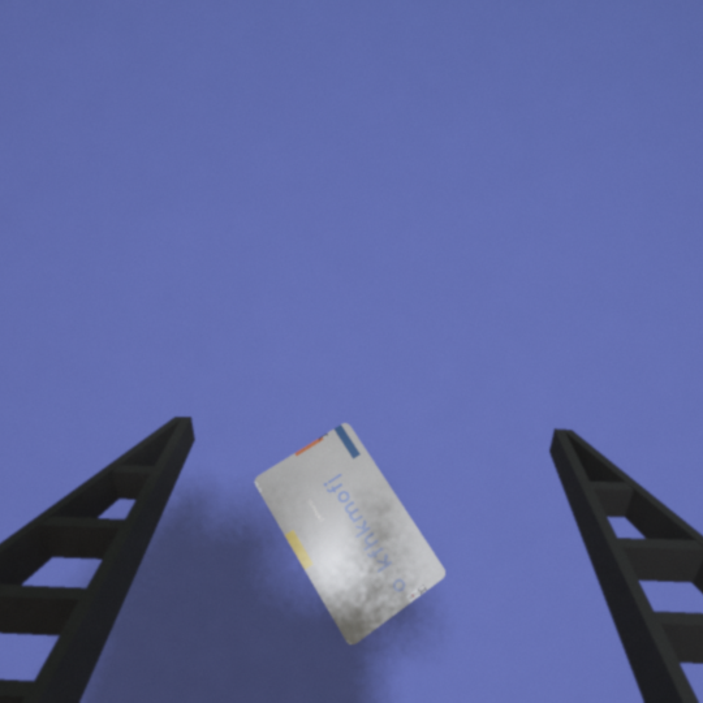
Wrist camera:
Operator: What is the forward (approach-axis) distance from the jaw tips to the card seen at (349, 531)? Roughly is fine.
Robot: Approx. 0.10m
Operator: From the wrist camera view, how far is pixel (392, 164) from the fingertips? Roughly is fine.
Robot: Approx. 0.27m
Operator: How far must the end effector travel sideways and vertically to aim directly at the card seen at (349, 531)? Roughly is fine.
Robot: Left: 0.01m / down: 0.14m
